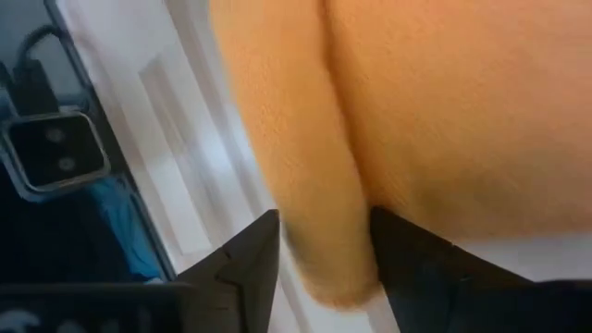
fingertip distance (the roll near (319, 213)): 1.1 cm
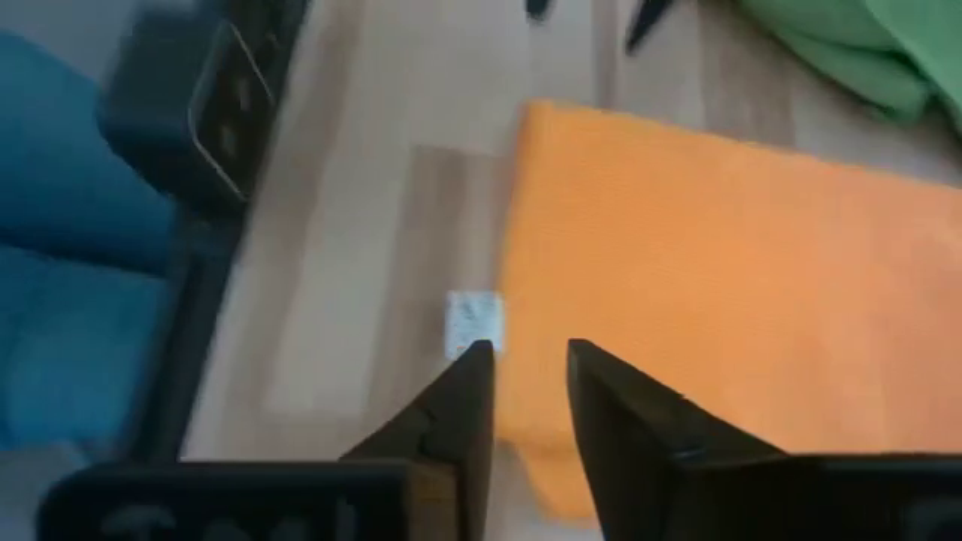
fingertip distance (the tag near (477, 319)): 7.6 cm
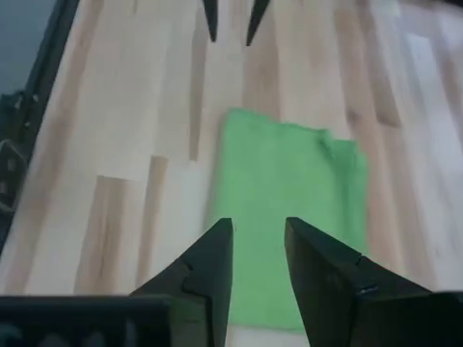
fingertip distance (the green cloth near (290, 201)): 20.3 cm
